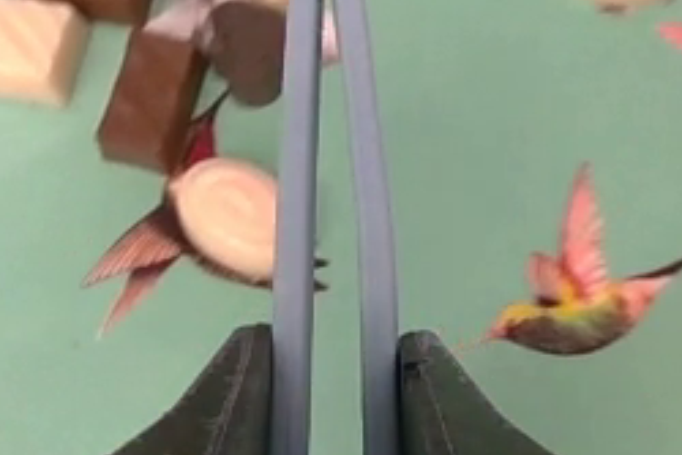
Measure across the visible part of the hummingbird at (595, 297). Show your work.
Real size ≈ 3.1 cm
Edge pixels: (541, 254), (635, 329)
Size in the image = √((635 - 541)² + (329 - 254)²) = 120 px
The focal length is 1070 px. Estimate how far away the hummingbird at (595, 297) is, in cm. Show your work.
Depth = focal length · real size / size in the image = 1070 · 3.1 / 120 = 27.6 cm
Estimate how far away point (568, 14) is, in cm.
29.8
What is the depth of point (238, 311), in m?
0.28
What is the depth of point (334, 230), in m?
0.28
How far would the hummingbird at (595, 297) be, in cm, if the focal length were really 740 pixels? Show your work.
Depth = focal length · real size / size in the image = 740 · 3.1 / 120 = 19.1 cm
